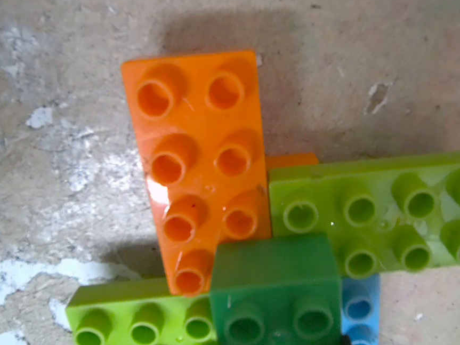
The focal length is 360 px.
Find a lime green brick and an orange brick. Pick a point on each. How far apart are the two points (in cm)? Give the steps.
Lime green brick: at (403, 212), depth ≈ 9.7 cm
Orange brick: at (193, 96), depth ≈ 8.7 cm
Gap in the image plane ≈ 6.0 cm
Depth gap = 9.7 − 8.7 = 1.0 cm
Straight-line distance = √(gap in the image plane² + depth gap²) = √(6.0² + 1.0²) = 6.1 cm
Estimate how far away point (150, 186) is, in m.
0.09
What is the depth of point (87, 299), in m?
0.11
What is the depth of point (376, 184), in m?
0.10
